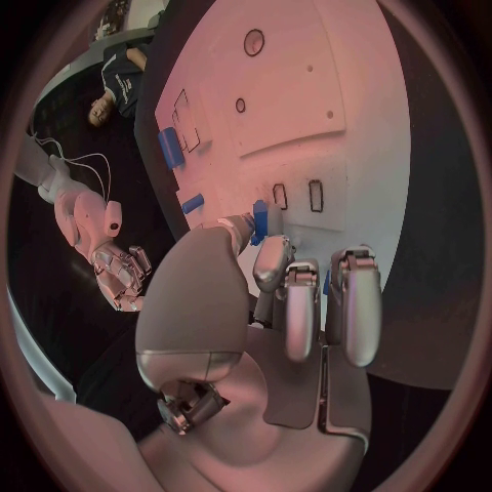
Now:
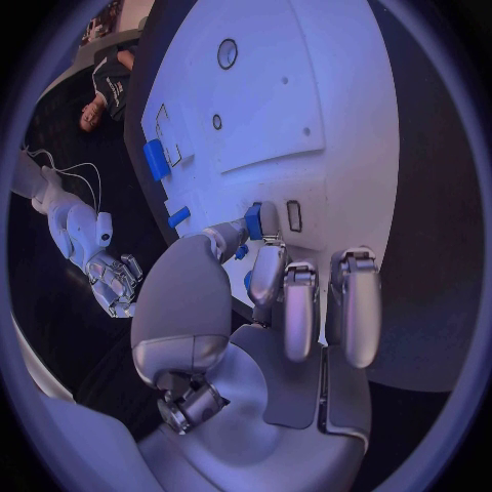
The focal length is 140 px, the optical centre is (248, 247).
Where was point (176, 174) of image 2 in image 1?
[191, 162]
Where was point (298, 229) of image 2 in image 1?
[319, 209]
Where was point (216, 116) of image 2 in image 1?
[240, 100]
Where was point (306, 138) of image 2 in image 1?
[329, 121]
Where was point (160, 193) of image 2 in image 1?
[171, 184]
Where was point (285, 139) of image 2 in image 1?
[309, 121]
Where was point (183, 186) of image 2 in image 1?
[198, 173]
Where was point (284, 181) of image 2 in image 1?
[307, 162]
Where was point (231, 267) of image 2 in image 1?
[243, 257]
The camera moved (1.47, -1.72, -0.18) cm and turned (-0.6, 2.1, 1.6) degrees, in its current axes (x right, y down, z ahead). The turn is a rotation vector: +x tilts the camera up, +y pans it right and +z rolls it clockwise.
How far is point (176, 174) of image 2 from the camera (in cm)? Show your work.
Match in image 1: (191, 162)
Lens distortion: too large to triangulate
Depth ~ 21.7 cm
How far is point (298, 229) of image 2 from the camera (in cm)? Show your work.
Match in image 1: (319, 209)
Lens distortion: too large to triangulate
Depth ~ 11.8 cm
